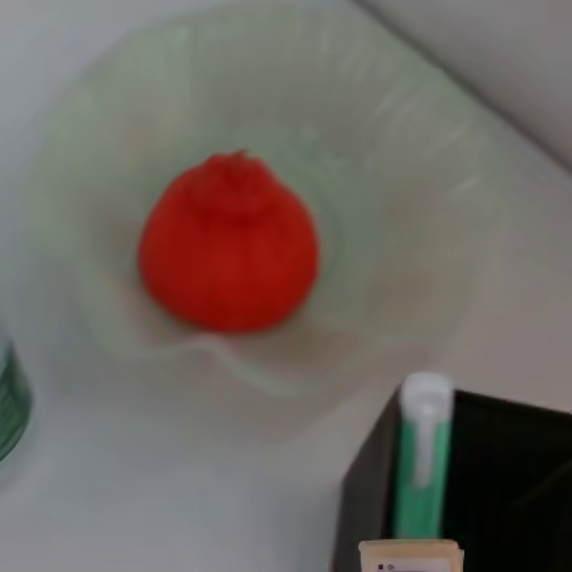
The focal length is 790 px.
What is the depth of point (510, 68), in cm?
44.5
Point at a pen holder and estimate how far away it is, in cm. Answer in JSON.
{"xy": [534, 490], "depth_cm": 30.0}
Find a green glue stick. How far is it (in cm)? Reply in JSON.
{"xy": [427, 394], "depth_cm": 25.1}
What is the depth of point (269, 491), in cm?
34.6
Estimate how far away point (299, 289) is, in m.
0.36
